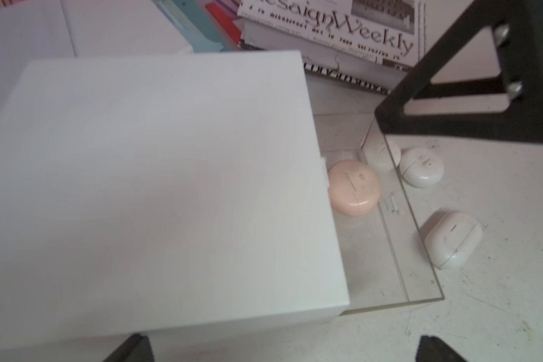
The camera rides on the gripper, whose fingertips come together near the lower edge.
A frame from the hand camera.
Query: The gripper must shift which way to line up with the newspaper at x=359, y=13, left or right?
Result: right
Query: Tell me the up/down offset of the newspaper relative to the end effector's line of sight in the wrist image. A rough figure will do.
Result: up 143 millimeters
